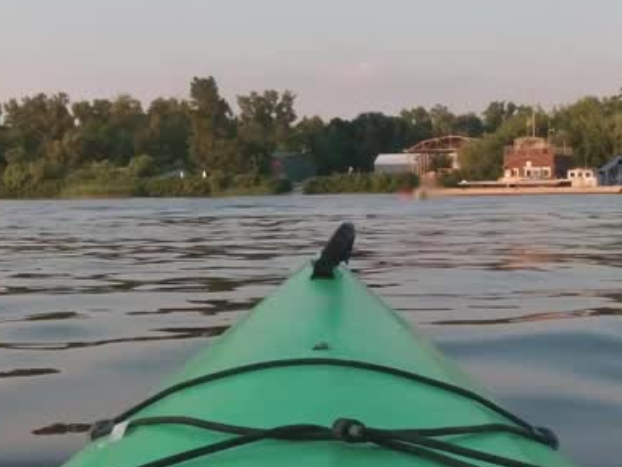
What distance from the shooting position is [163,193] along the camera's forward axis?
56.7m

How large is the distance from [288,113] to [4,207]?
114 feet

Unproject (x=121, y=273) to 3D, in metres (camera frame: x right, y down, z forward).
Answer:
(-1.98, 0.43, 10.63)

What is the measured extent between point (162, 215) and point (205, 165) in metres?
36.1

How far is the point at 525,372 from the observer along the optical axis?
199 inches

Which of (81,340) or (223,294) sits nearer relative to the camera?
(81,340)

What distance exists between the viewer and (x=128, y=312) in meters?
7.37

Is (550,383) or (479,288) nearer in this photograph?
(550,383)

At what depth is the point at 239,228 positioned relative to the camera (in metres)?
20.4

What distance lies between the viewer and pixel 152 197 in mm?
52794

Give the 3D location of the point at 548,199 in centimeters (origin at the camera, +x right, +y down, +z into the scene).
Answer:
(892, -123, 3894)

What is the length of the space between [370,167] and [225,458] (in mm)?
70386

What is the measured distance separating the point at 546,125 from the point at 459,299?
2194 inches

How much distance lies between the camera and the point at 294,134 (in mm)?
69145

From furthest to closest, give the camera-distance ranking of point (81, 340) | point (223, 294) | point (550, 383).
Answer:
point (223, 294), point (81, 340), point (550, 383)

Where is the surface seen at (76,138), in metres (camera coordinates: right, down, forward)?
(-15.36, -6.16, 66.93)

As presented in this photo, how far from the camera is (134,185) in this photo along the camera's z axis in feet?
193

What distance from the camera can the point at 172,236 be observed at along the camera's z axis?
17.7 metres

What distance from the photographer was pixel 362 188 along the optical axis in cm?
5924

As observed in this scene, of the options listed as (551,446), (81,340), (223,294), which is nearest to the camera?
(551,446)

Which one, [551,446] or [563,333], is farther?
[563,333]

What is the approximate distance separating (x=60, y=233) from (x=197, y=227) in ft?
10.1

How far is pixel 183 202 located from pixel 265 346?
40559 millimetres
